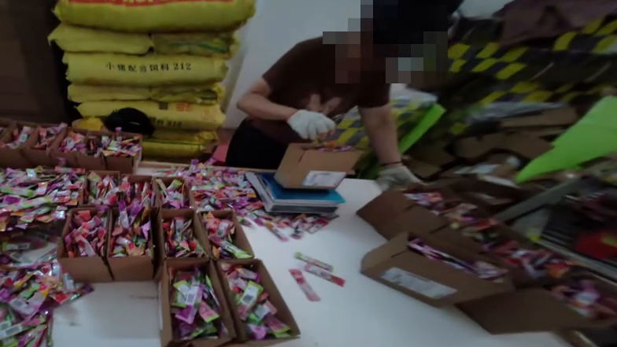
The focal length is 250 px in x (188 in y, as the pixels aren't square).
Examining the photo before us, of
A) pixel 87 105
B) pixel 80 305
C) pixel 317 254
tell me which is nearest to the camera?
pixel 80 305

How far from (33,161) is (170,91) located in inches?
40.67

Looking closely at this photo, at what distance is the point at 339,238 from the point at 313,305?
1.265ft

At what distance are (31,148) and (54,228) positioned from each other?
0.435m

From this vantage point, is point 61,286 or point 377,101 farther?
point 377,101

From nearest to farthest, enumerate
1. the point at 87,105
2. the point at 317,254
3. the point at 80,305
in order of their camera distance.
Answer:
the point at 80,305 → the point at 317,254 → the point at 87,105

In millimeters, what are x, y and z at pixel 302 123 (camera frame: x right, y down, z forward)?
(-20, -200, 905)

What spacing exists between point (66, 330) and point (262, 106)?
1059mm

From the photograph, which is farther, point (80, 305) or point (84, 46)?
point (84, 46)

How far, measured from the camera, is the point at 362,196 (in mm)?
1400

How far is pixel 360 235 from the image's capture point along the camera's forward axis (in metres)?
1.171

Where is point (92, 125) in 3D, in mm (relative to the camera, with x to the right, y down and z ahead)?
(-1027, -394, 1035)

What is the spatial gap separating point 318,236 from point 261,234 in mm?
217

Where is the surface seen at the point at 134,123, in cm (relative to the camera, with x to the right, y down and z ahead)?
(-80.2, -38.8, 111.7)

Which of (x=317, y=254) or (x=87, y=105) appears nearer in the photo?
(x=317, y=254)

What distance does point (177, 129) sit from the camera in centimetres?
158.4

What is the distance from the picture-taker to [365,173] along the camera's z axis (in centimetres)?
325.0

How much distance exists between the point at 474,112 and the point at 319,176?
2.350 meters

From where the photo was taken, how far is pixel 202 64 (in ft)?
4.582

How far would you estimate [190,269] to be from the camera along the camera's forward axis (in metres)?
0.505

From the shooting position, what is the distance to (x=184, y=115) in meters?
1.528

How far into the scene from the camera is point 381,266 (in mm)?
935

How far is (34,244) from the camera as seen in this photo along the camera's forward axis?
0.433m
